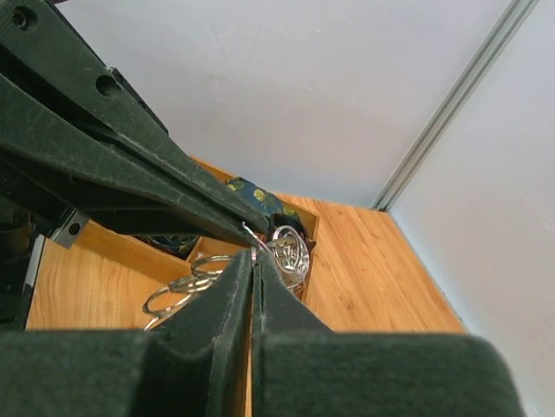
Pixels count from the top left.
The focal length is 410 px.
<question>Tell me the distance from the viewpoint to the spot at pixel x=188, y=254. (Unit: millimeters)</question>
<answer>555 mm</answer>
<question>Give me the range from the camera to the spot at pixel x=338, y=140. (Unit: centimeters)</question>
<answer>89.8 cm</answer>
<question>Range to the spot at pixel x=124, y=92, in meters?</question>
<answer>0.152 m</answer>
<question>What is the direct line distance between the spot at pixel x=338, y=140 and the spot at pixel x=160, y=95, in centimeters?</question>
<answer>38.5 cm</answer>
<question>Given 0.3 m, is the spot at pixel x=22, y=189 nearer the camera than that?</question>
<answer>yep</answer>
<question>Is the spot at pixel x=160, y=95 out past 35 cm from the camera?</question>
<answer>yep</answer>
